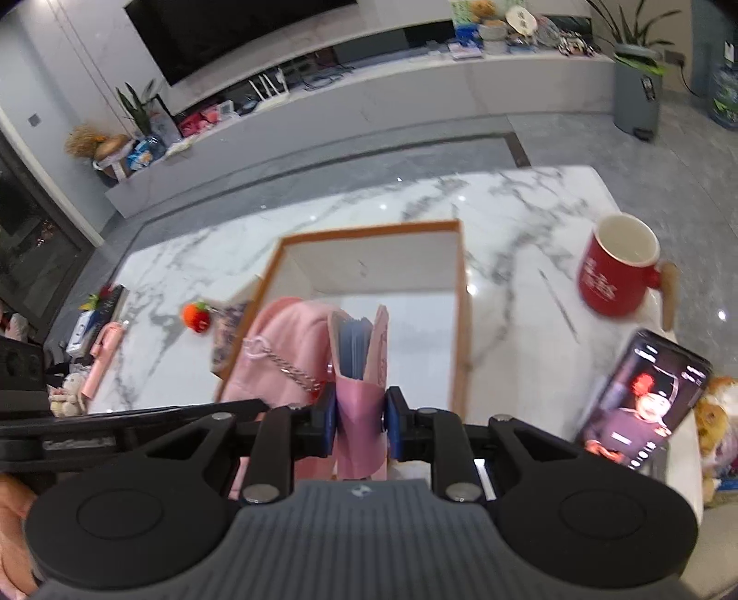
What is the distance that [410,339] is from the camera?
386 millimetres

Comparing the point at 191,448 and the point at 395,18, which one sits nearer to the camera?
the point at 191,448

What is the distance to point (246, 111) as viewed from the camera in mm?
1569

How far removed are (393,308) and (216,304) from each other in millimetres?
304

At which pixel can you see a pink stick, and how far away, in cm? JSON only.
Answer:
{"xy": [104, 356], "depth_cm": 55.5}

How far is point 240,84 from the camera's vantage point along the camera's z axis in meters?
1.530

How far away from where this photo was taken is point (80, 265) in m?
2.181

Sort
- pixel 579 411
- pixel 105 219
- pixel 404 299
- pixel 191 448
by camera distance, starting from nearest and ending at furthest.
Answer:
pixel 191 448, pixel 579 411, pixel 404 299, pixel 105 219

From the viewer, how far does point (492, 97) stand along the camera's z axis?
1.277m

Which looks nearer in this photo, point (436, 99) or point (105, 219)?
point (436, 99)

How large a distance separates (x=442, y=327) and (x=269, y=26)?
1572 millimetres

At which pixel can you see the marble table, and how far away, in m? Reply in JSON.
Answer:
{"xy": [323, 207], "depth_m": 0.603}

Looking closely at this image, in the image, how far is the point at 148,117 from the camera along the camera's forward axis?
1644 mm

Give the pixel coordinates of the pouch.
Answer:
[286,351]

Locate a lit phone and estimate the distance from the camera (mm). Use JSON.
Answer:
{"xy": [646, 397], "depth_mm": 179}

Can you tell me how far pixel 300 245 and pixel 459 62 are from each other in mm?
1343

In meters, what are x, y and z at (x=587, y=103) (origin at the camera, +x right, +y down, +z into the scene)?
(1.031, -0.995, 1.172)

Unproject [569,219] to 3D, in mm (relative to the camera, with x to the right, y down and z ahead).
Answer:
(287, -136, 426)

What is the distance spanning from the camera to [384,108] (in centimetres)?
139.1

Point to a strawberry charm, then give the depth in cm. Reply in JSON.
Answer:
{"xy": [196, 315], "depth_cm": 50.0}

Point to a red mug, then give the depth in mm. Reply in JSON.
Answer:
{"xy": [618, 267], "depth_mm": 274}

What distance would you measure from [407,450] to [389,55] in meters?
1.797

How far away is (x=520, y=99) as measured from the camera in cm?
125.6
